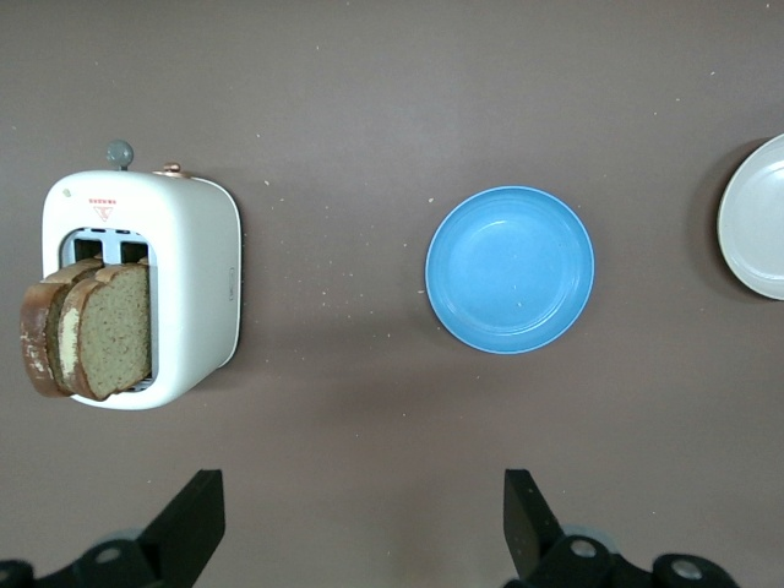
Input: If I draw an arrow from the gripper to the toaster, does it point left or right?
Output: Left
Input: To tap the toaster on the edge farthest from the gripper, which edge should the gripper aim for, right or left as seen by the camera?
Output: Left
